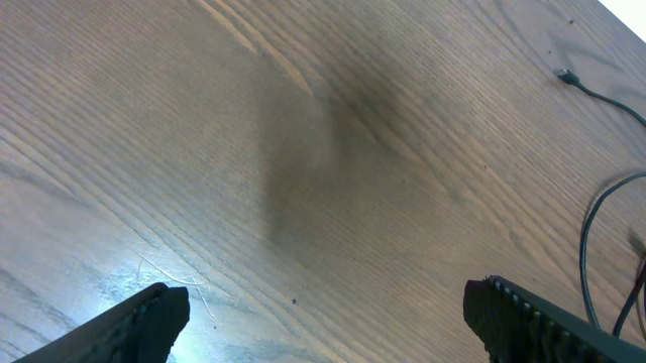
the small plug at (566, 76) ahead of fingertips along the tool axis: 32.5 cm.
finger alignment to the small plug at (566, 76): Right: 28.1 cm; up: 1.7 cm.
